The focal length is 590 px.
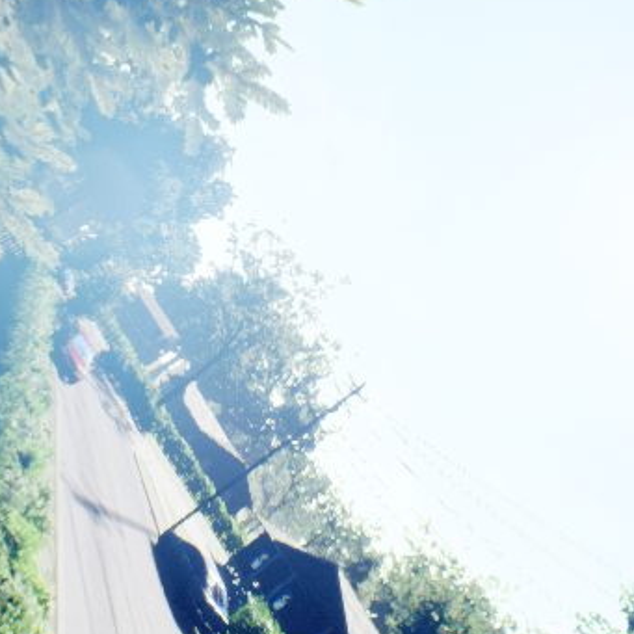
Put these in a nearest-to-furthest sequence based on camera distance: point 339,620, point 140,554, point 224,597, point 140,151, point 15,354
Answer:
1. point 15,354
2. point 140,554
3. point 224,597
4. point 339,620
5. point 140,151

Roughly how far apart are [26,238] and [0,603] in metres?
3.48

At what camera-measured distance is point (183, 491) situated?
57.0m

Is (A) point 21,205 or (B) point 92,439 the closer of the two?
(A) point 21,205

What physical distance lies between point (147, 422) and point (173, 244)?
106ft

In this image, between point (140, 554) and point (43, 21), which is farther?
point (140, 554)

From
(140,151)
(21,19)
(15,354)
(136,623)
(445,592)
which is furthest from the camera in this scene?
(140,151)

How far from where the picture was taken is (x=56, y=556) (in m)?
12.6

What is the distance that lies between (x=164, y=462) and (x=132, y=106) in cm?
4323

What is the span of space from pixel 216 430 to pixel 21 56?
73.3 metres

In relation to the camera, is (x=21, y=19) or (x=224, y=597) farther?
(x=224, y=597)

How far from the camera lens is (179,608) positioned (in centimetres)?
2342

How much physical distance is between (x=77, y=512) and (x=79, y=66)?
1371 centimetres

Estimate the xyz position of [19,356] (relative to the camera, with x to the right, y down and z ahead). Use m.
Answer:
(-5.56, 0.70, 10.71)

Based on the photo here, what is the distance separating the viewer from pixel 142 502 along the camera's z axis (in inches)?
1140

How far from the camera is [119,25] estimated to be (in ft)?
20.4

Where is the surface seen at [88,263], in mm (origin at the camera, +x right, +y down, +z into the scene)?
(-18682, -4478, 46258)

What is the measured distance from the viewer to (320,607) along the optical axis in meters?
38.3

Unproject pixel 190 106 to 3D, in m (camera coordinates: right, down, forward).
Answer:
(-1.55, -2.58, 6.81)

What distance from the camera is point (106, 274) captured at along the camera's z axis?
3025cm

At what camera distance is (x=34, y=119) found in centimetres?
538

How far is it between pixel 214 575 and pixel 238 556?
3078cm

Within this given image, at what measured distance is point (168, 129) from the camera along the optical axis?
7421 cm
